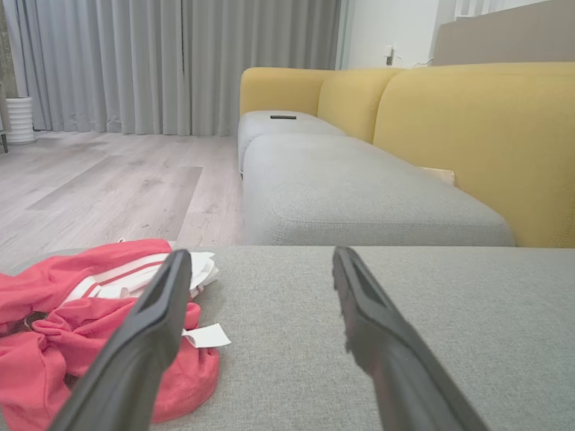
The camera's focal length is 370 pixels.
**Question:** Let me know the depth of the point at 290,11. Answer in feet.
**Answer:** 11.8 ft

**Question:** Let me know the depth of the point at 322,62. Answer in feet.
**Answer:** 12.4 ft

**Question:** Let me know the depth of the point at 99,197. Answer in feet.
**Answer:** 5.8 ft

**Question:** Let me know the depth of the point at 306,413. Answer in feet.
**Answer:** 0.8 ft

**Question:** Let me know the depth of the point at 34,207. Answer in feet.
**Answer:** 5.3 ft

**Question:** Let me know the depth of the point at 70,199. Answer in feet.
**Answer:** 5.7 ft

**Question:** For this image, determine the depth of the point at 555,320. Answer in feet.
**Answer:** 1.3 ft

